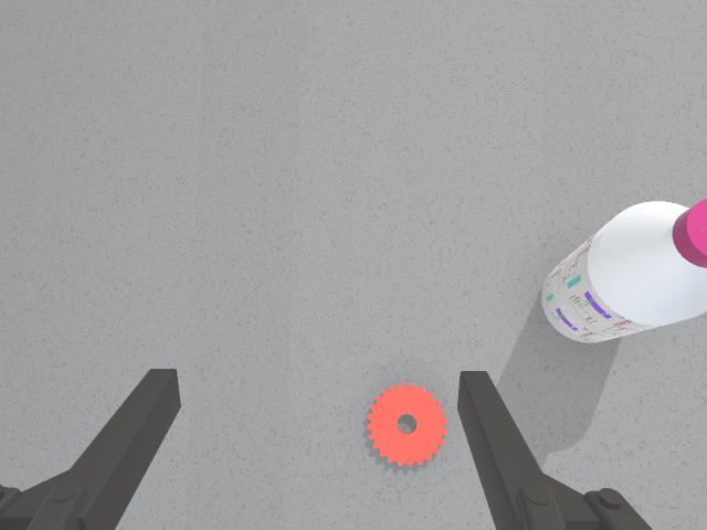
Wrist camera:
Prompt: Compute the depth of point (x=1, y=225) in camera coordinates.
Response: 0.469 metres

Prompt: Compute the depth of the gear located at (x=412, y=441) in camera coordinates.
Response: 0.379 metres

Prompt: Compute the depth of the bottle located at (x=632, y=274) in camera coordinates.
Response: 0.266 metres

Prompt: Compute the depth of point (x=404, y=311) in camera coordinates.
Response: 0.413 metres

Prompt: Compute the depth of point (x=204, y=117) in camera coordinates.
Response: 0.474 metres

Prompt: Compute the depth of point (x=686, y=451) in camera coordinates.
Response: 0.370 metres

